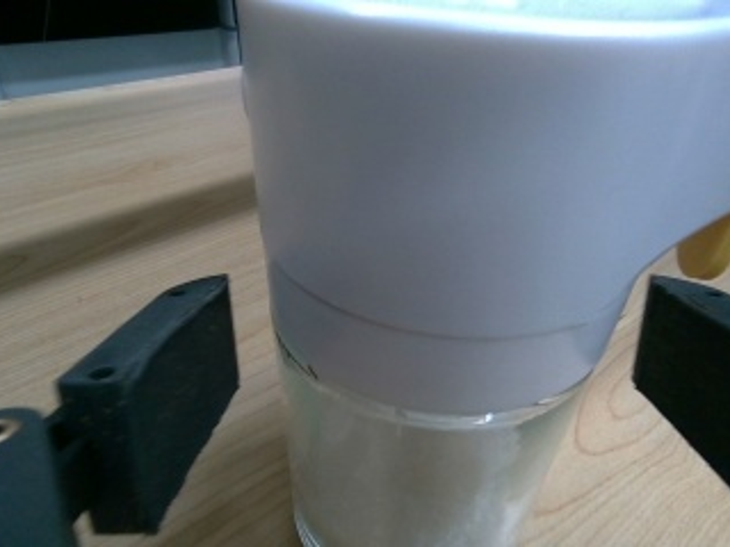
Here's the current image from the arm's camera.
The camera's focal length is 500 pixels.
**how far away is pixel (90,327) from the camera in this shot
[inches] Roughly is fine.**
8 in

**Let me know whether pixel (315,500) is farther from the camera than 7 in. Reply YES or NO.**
NO

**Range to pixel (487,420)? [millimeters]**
67 mm

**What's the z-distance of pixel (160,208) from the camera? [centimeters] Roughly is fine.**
27 cm

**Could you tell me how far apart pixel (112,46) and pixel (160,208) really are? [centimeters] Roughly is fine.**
163 cm

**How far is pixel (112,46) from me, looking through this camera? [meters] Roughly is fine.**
1.59 m

